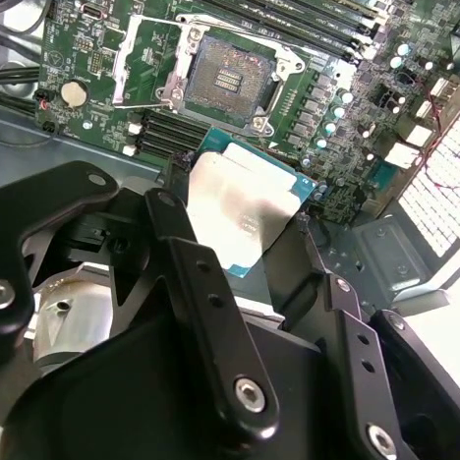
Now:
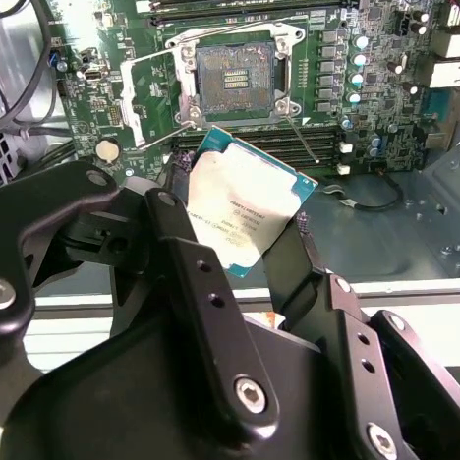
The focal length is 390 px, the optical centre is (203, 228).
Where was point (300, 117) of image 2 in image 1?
[269, 140]
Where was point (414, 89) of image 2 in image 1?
[370, 156]
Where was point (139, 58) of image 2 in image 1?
[145, 17]
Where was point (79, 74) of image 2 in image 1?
[76, 3]
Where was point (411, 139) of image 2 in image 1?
[350, 197]
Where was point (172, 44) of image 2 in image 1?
[183, 20]
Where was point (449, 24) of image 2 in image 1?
[417, 114]
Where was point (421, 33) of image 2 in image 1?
[393, 112]
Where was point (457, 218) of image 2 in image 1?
[370, 278]
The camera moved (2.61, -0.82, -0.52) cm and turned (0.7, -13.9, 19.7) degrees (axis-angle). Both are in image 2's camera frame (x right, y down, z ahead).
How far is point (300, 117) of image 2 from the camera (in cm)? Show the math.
Same point in image 1: (269, 140)
Lens distortion: small
Without the rotation = (269, 140) rotated by (-0.7, 13.9, -19.7) degrees = (334, 105)
Shift in x = 334 − 300 = 34 px
Pixels from centre = 334 − 203 = 131 px
Depth = (focal length × move right − pixels from centre × move ahead) ÷ shift = (390 × 2.61 − 131 × (-0.52)) ÷ 34 = (1017.9 − (-68.12)) ÷ 34 = 1086.02 ÷ 34 = 31.9 cm
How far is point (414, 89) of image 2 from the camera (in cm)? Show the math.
Same point in image 1: (370, 156)
Lens distortion: small
Without the rotation = (370, 156) rotated by (-0.7, 13.9, -19.7) degrees = (454, 75)
Shift in x = 454 − 414 = 40 px
Pixels from centre = 454 − 203 = 251 px
Depth = (focal length × move right − pixels from centre × move ahead) ÷ shift = (390 × 2.61 − 251 × (-0.52)) ÷ 40 = (1017.9 − (-130.52)) ÷ 40 = 1148.42 ÷ 40 = 28.7 cm
